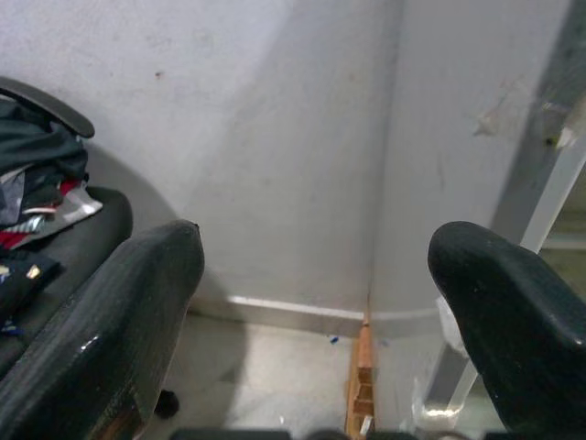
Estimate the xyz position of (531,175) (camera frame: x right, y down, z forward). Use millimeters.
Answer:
(110, -20, 173)

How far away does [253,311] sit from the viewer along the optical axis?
0.956 metres

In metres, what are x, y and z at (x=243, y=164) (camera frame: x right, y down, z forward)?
(-0.096, -0.105, 0.721)

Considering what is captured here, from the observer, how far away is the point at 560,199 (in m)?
0.178

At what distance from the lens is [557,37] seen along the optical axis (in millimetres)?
140

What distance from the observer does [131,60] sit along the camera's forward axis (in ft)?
2.108

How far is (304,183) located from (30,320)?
474 mm

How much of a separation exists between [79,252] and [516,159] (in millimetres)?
593

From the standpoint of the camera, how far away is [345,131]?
25.11 inches

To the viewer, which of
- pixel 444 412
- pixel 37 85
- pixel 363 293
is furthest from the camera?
pixel 363 293

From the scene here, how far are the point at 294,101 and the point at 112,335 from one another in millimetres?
609

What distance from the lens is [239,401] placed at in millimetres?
847

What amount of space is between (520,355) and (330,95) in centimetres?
58.5

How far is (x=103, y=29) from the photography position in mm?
622

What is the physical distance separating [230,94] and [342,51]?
20.3 centimetres

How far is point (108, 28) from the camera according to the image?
619 millimetres

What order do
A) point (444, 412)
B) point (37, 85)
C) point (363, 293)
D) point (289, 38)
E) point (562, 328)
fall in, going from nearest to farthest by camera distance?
point (562, 328) < point (444, 412) < point (289, 38) < point (37, 85) < point (363, 293)

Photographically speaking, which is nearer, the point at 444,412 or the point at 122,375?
the point at 122,375

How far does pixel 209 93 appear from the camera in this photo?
65.0 cm

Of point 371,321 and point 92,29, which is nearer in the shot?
point 92,29

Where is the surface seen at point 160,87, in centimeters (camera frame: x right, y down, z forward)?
(-23.3, -23.2, 66.1)

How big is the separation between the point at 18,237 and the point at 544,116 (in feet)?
2.107
